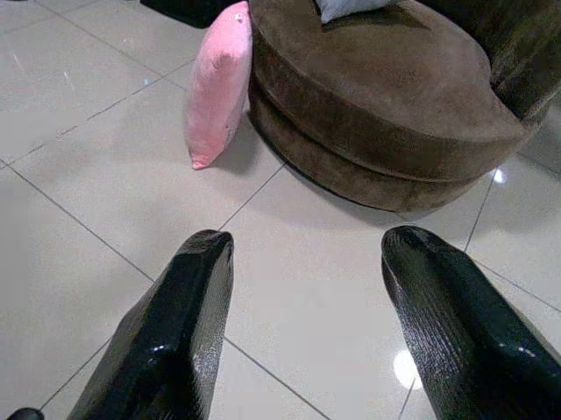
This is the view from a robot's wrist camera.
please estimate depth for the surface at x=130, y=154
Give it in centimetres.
100.1 centimetres.
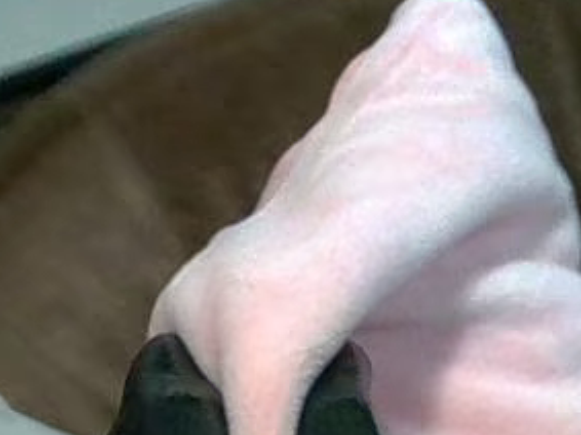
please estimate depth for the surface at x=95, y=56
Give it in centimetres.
66.6 centimetres.
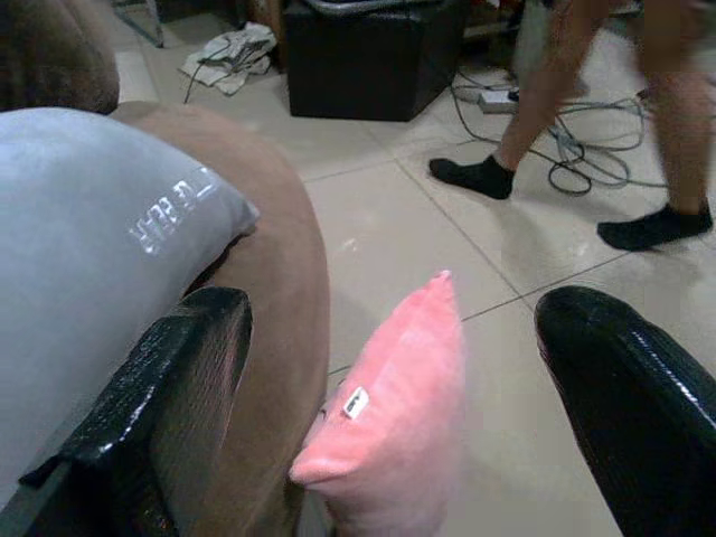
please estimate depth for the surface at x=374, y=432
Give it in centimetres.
41.7 centimetres.
